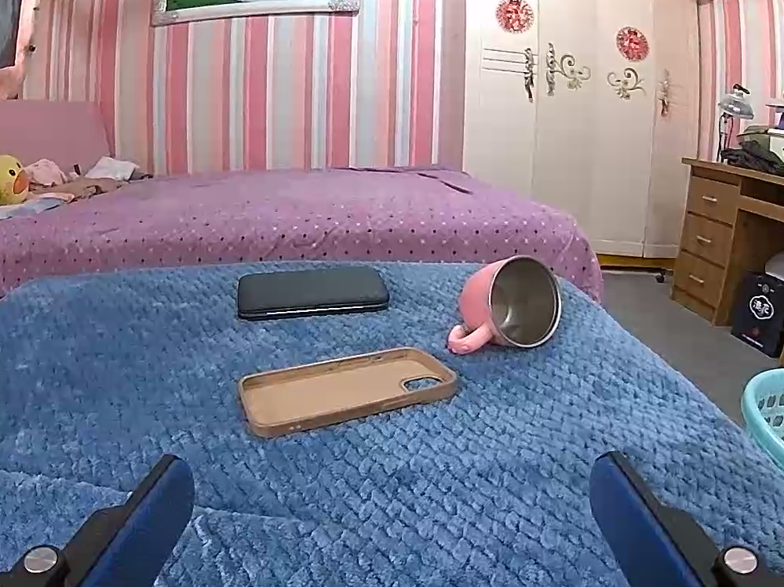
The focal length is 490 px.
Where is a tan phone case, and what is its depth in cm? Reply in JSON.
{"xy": [345, 389], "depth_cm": 34.8}
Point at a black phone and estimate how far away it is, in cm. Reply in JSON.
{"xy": [313, 294], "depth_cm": 48.8}
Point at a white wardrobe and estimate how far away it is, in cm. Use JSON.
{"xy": [576, 76], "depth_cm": 228.8}
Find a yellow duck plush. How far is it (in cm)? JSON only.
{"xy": [4, 179], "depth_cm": 143.3}
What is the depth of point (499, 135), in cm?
237.4
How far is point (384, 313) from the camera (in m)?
0.487
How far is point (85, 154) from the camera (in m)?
2.363
